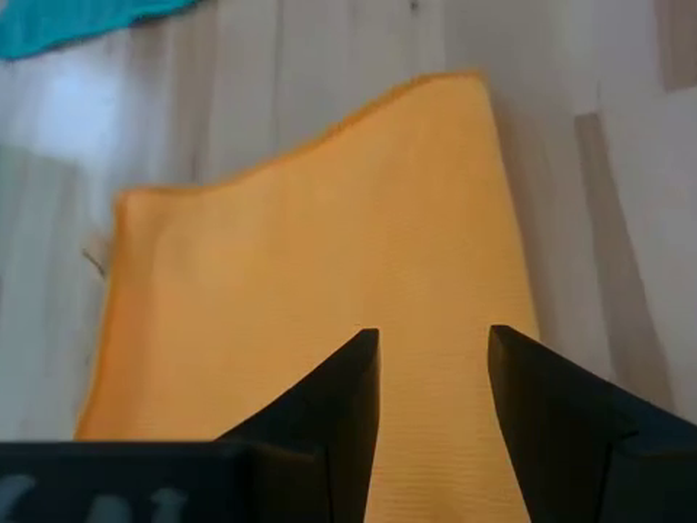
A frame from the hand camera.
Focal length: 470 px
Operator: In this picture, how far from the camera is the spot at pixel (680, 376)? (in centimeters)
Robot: 12.5 cm
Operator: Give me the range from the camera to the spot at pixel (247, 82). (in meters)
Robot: 0.252 m
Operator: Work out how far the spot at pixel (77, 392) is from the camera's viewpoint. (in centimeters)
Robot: 26.0 cm
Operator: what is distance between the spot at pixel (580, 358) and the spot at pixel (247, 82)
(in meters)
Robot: 0.209 m
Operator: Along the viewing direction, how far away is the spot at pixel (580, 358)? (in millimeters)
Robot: 140 mm
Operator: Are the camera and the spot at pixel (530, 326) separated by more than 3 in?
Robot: Yes
